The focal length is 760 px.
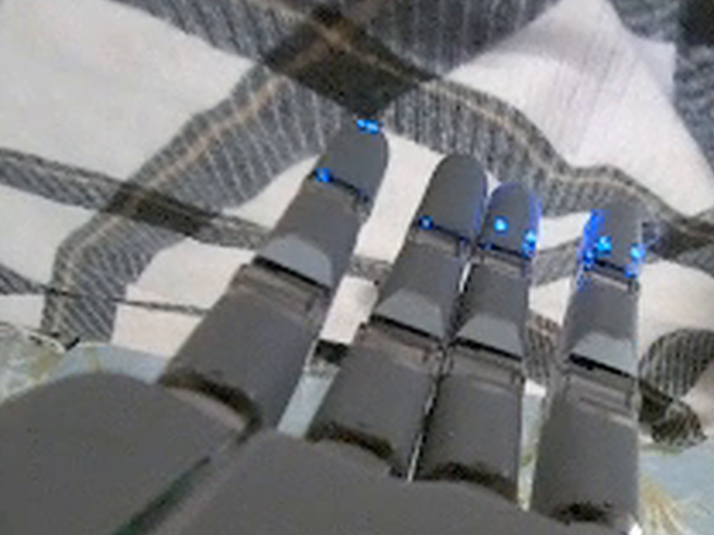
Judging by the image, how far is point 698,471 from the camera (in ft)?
2.39

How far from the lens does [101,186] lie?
33.4cm

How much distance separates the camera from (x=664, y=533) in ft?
2.32

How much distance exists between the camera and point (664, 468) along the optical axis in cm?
72.6

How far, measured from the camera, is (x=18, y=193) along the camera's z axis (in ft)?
1.16

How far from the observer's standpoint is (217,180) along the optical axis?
0.31 m
